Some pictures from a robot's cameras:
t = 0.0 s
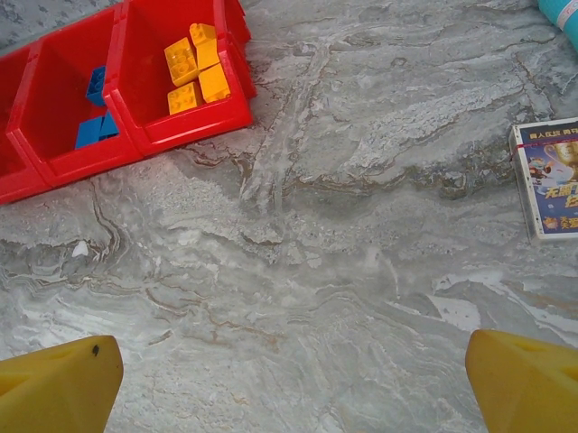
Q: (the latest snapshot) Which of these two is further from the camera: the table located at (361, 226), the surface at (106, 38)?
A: the surface at (106, 38)
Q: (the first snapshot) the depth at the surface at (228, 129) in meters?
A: approx. 0.343 m
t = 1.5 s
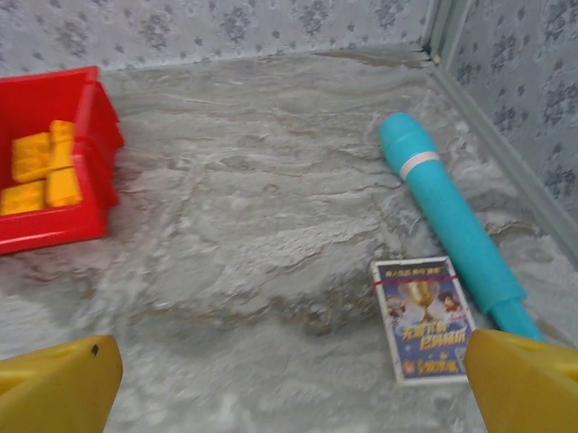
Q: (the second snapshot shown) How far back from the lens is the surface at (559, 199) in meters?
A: approx. 0.366 m
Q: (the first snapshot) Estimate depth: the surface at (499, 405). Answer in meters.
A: approx. 0.080 m
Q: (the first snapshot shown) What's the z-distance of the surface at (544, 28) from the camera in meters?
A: approx. 0.300 m
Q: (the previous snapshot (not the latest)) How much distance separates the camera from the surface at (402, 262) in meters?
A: approx. 0.263 m
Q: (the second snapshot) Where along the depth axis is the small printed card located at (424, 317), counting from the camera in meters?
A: approx. 0.239 m
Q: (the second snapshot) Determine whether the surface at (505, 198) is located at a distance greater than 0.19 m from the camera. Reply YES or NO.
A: YES
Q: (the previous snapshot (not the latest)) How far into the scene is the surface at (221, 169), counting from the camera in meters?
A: approx. 0.353 m
